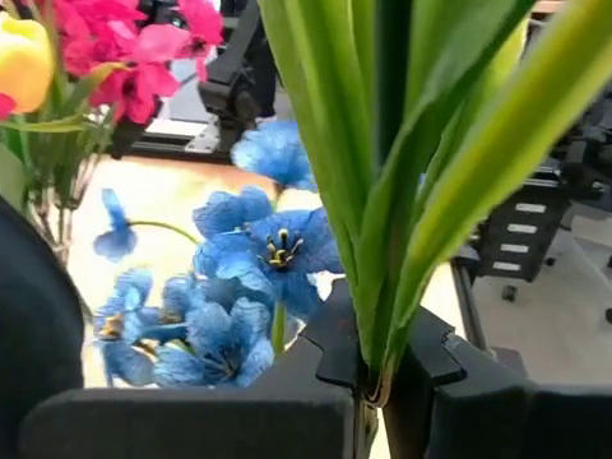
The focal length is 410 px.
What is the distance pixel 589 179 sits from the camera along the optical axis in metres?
0.670

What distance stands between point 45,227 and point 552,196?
2.403 ft

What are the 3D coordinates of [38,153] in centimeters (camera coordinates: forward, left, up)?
(24.5, 15.6, 4.4)

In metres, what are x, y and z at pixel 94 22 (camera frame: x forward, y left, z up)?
(0.219, 0.110, 0.108)

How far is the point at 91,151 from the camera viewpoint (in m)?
0.263

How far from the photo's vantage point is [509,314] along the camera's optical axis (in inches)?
63.13

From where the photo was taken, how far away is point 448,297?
50.3cm

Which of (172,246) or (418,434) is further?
(172,246)

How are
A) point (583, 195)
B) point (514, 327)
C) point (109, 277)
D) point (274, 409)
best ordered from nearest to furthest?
point (274, 409)
point (109, 277)
point (583, 195)
point (514, 327)

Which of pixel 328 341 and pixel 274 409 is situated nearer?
pixel 274 409

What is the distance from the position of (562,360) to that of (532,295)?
1.109 feet

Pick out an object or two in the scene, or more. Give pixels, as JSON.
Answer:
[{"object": "blue blossoms", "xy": [260, 249]}]

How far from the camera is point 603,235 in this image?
6.860 ft

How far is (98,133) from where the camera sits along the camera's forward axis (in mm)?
249

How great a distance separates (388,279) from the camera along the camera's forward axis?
0.231ft

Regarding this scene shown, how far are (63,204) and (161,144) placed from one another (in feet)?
1.786

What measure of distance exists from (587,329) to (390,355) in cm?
185.7

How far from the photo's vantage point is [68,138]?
0.247 meters
